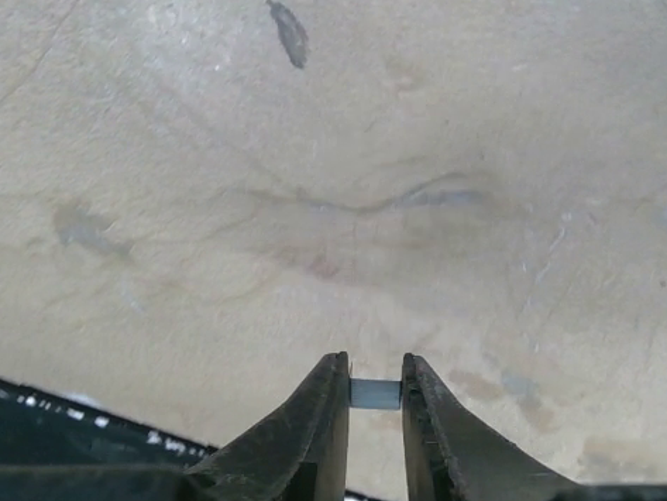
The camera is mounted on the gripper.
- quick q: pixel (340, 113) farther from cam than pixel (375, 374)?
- No.
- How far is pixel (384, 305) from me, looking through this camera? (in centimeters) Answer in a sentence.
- Its depth is about 17.2 cm.
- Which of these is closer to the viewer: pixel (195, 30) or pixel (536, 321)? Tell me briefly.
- Pixel (195, 30), it seems.
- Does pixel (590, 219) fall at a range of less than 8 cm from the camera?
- No.
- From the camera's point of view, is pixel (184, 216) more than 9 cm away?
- Yes.
